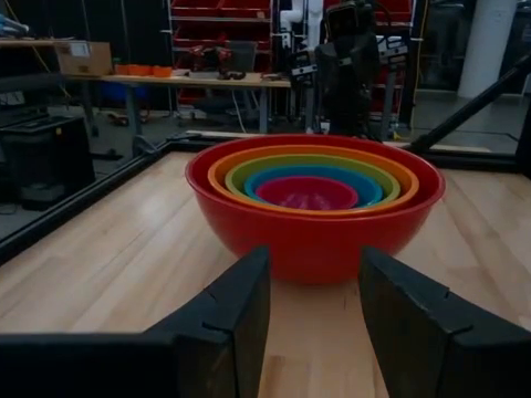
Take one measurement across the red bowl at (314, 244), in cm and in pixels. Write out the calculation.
True span ≈ 19.8 cm
Edges: (198, 202), (427, 216)
Apparent span = √((427 - 198)² + (216 - 202)²) = 229 px
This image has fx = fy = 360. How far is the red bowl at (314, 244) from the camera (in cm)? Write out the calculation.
Depth = focal length × true span / apparent span = 360 × 19.8 / 229 = 31.1 cm
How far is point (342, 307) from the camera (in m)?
0.341
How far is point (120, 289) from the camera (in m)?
0.361
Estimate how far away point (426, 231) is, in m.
0.483
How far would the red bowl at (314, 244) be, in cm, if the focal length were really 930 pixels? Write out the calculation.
Depth = focal length × true span / apparent span = 930 × 19.8 / 229 = 80.4 cm
